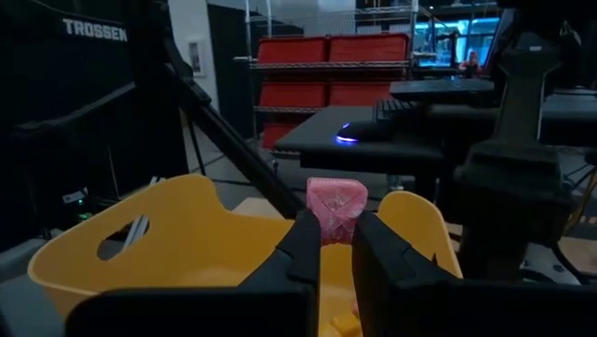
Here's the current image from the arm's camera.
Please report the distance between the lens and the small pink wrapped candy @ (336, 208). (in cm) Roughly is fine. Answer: 10
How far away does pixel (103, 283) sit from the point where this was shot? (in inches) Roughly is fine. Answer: 10
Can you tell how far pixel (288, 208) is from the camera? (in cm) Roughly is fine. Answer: 32
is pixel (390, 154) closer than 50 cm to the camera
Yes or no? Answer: no
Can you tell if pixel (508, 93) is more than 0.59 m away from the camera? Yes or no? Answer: no
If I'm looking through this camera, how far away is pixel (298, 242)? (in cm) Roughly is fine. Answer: 8
